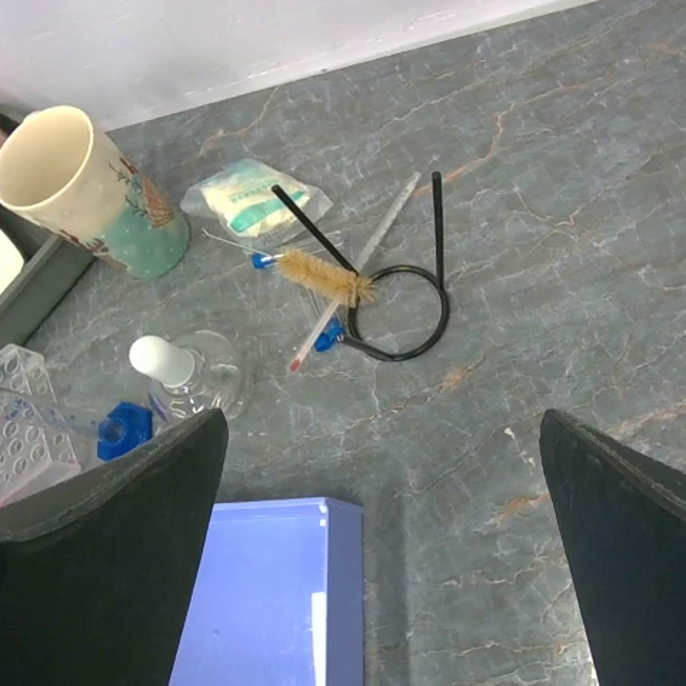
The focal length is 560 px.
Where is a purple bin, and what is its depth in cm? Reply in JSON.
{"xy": [275, 610], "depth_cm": 39.1}
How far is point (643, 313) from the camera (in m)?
0.39
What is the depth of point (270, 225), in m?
0.47
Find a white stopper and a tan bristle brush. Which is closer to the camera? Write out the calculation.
White stopper: at (160, 360), depth ~ 37.6 cm
Tan bristle brush: at (342, 285), depth ~ 42.7 cm
Compare the depths: 37.6 < 42.7
Closer to the camera: white stopper
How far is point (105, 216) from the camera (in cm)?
43.5
